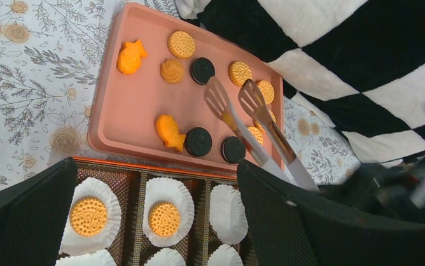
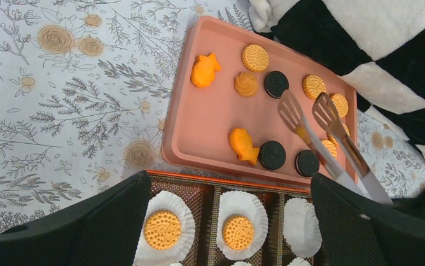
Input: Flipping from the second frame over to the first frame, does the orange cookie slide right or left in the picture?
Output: Left
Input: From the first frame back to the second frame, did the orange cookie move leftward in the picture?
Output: No
